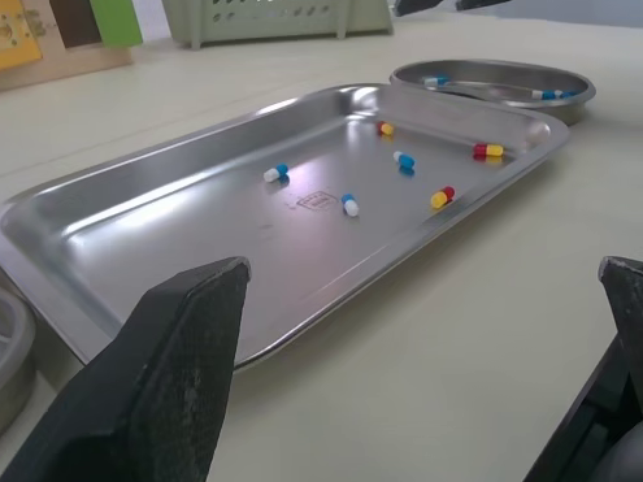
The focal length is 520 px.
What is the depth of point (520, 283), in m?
0.234
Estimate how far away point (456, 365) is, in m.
0.193
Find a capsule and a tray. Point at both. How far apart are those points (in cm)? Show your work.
Capsule: pixel (274, 173), depth ≈ 33.4 cm
Tray: pixel (96, 237), depth ≈ 28.3 cm
Difference in the image plane ≈ 9.7 cm
Depth difference = 33.4 - 28.3 = 5.1 cm
Distance = √(difference in the image plane² + depth difference²) = √(9.7² + 5.1²) = 11.0 cm
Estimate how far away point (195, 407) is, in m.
0.072
